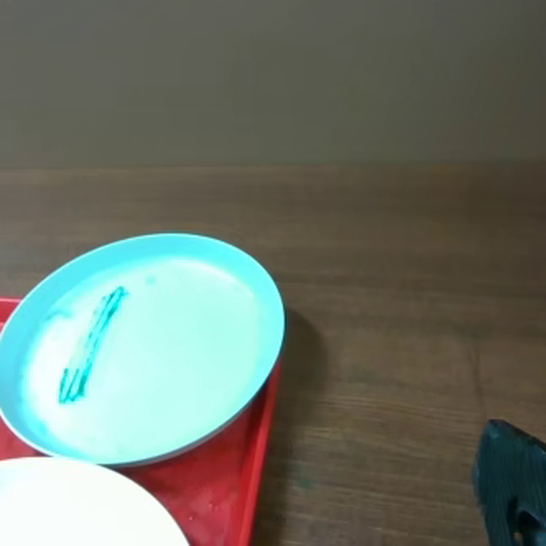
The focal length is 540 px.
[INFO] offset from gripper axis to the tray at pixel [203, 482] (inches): left: 0.3, then down: 5.9
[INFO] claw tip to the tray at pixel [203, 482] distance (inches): 7.7
